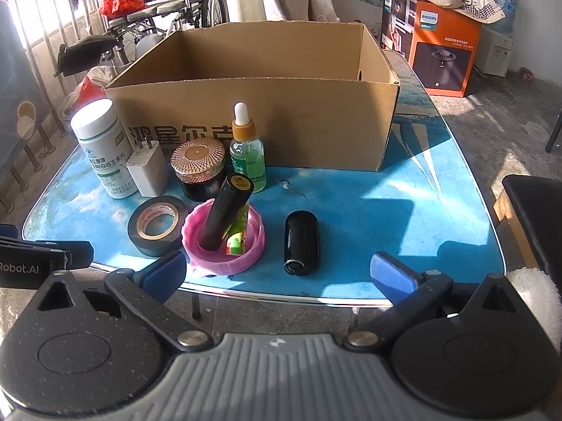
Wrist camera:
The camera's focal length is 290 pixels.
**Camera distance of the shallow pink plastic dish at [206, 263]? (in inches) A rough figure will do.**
That's 9in.

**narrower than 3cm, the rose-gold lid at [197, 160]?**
no

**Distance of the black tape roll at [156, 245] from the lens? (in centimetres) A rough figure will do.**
The depth is 25cm.

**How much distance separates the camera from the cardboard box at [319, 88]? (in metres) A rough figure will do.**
The depth is 0.25m.

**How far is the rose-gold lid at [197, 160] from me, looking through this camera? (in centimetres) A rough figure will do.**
Roughly 28cm.

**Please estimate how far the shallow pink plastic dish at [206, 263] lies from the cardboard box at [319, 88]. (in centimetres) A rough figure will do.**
It comes to 18cm.

